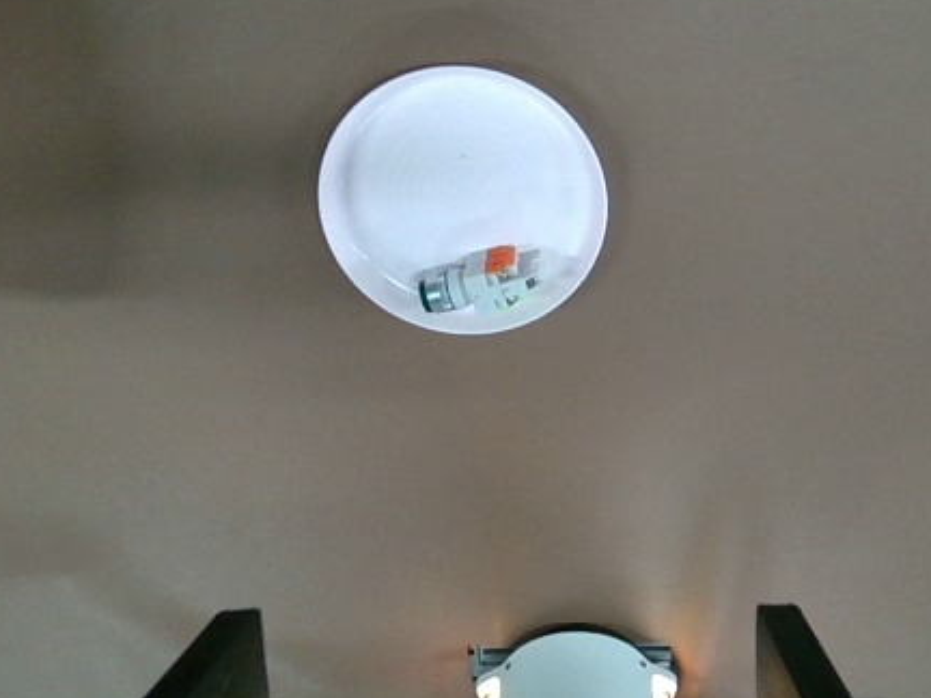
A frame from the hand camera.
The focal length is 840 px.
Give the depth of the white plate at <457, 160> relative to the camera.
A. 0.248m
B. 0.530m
B

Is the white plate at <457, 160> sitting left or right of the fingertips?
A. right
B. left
B

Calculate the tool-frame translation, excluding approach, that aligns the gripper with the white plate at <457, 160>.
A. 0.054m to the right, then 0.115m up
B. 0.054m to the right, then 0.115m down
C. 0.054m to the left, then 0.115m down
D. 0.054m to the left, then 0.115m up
D

